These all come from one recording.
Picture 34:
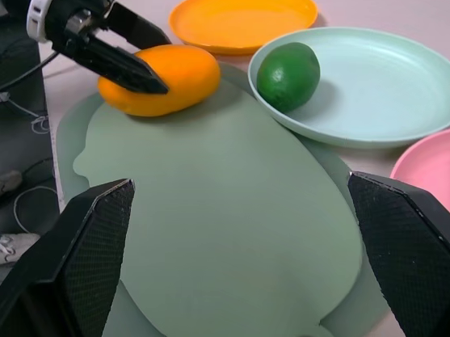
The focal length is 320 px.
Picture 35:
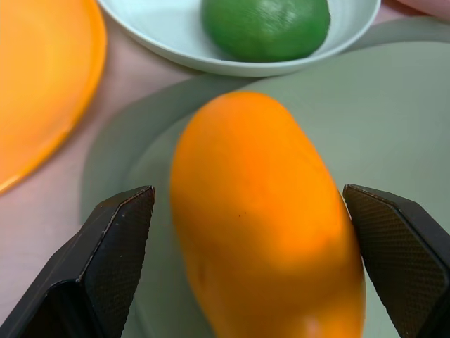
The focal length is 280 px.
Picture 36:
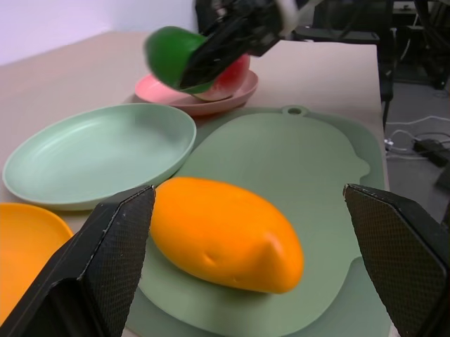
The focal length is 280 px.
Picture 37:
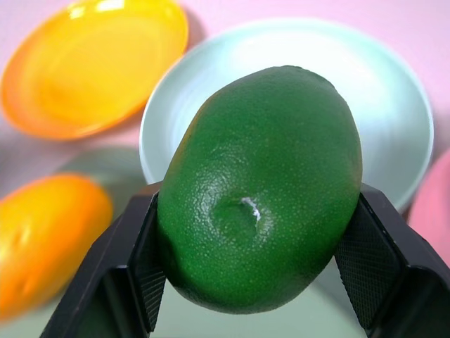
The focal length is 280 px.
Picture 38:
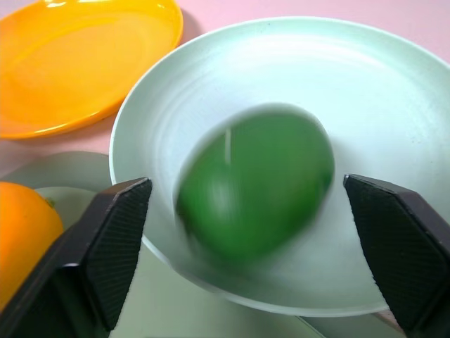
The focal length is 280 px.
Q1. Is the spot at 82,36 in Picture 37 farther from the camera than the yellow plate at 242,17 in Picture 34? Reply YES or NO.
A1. NO

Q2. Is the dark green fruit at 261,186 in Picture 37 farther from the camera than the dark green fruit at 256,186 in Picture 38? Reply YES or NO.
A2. NO

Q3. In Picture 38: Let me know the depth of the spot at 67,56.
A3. about 10 inches

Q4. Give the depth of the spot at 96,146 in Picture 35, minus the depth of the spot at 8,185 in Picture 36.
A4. -4 inches

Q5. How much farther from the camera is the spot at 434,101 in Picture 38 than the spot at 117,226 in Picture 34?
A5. 3 inches

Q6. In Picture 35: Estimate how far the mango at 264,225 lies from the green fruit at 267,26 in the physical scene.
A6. about 4 inches

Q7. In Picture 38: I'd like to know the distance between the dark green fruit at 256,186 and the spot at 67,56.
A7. about 10 inches

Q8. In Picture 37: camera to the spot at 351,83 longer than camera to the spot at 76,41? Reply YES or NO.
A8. NO

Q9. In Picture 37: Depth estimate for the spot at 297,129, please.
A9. about 3 inches

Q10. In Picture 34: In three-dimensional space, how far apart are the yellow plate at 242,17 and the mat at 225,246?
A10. about 15 inches

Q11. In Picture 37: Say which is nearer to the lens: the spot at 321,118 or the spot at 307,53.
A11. the spot at 321,118

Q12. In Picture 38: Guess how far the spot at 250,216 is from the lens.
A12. about 4 inches

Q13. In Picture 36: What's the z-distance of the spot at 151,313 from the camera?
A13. about 7 inches

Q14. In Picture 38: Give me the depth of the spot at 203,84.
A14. about 8 inches

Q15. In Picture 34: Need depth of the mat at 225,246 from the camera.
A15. about 8 inches

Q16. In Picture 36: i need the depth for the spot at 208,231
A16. about 6 inches

